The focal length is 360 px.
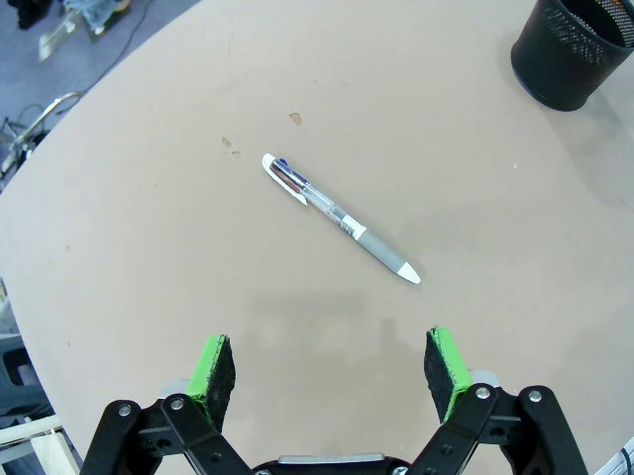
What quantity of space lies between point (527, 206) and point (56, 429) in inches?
41.84

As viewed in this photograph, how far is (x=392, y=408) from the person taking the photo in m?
0.231

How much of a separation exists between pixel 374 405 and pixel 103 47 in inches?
76.48

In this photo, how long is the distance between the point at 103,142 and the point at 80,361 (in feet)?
0.678

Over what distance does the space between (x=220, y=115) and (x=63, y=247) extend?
19.7cm

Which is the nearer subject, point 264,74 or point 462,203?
point 462,203

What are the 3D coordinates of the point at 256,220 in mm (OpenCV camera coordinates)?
(-44, -17, 259)

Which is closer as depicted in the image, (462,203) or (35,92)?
(462,203)

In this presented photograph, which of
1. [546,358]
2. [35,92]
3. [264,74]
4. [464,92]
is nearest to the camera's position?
[546,358]

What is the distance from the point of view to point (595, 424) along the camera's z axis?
20.1 centimetres

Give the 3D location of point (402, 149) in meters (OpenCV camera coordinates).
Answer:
(0.062, -0.067, 0.250)

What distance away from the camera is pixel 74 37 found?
1.442m

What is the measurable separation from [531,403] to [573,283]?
0.188 meters

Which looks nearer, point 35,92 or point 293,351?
point 293,351

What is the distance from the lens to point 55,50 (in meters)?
1.455

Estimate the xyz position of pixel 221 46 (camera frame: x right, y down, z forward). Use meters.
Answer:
(-0.086, -0.177, 0.282)

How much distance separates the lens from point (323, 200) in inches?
9.71

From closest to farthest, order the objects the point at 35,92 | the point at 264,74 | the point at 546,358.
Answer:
the point at 546,358
the point at 264,74
the point at 35,92

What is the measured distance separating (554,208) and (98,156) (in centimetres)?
39.2

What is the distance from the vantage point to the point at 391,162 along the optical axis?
0.250 m

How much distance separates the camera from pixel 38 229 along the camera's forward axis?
0.293 metres

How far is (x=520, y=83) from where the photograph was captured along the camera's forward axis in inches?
9.56

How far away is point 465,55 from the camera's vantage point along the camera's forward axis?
0.251 m
